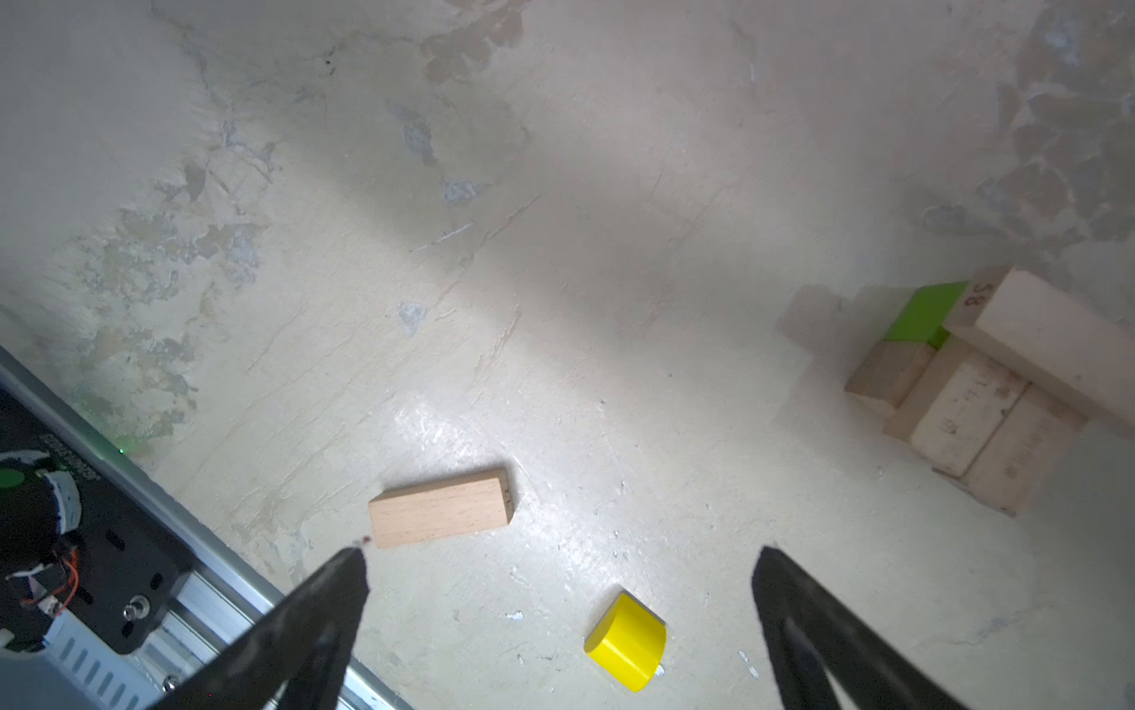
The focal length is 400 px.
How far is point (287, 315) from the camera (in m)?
0.234
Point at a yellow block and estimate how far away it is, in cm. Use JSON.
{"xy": [624, 644], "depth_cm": 20.3}
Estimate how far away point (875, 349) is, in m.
0.198
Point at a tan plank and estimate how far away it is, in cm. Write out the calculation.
Location: (467, 504)
Edge pixels: (372, 521), (509, 496)
Size in pixels = sqrt((509 - 372)**2 + (521 - 496)**2) = 139 px
True size ~ 7.8 cm
Depth = focal length * true size / size in pixels = 400 * 7.8 / 139 = 22.4 cm
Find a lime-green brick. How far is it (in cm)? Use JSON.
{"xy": [916, 326], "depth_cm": 18.2}
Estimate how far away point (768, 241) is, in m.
0.204
